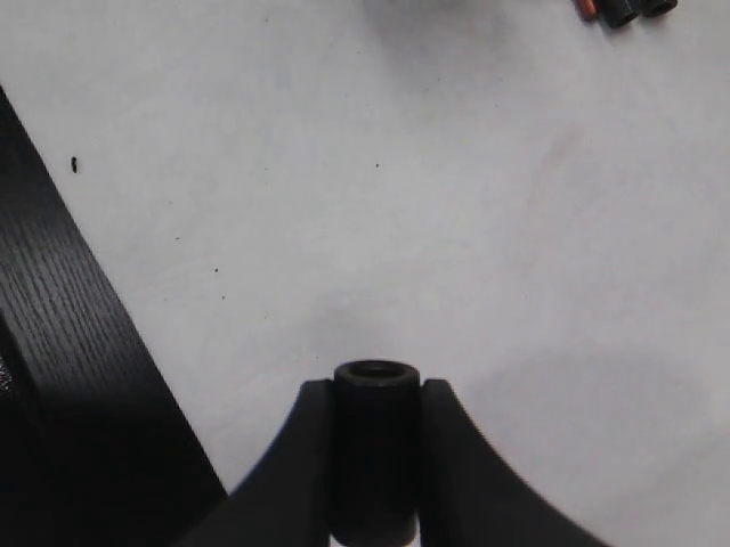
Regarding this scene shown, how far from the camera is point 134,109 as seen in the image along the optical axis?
0.291m

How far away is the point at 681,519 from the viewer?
11.47 inches

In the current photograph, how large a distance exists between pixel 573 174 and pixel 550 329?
0.086 m

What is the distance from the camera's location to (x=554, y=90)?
31.6cm

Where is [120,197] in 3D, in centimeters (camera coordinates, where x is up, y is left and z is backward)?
(2.6, 12.6, -28.4)

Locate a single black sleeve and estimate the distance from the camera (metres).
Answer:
[376, 455], 0.106 metres

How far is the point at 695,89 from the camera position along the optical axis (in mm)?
325

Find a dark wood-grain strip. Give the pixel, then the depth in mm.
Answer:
[70,341], 272 mm

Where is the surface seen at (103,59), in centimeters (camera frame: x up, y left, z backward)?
(9.8, 13.9, -29.3)

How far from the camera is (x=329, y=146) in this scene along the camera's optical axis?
0.299 meters

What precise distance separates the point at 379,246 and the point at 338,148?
5.7 cm

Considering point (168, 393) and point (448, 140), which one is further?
point (448, 140)

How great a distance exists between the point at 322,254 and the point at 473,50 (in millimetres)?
143

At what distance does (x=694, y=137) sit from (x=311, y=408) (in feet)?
1.008

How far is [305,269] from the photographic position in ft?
0.947

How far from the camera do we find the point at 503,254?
300 mm

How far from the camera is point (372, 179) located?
0.298m
